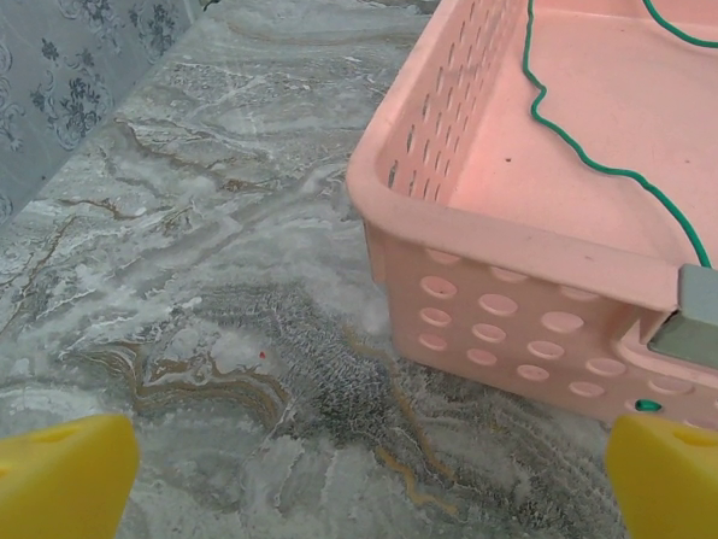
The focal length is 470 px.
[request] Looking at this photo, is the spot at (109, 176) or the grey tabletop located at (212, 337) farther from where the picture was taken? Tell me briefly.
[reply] The spot at (109, 176).
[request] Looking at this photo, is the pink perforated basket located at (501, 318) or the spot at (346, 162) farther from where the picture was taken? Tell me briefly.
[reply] The spot at (346, 162).
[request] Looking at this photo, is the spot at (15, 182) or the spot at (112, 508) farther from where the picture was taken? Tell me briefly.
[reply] The spot at (15, 182).
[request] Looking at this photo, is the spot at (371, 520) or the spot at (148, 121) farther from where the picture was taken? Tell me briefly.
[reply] The spot at (148, 121).
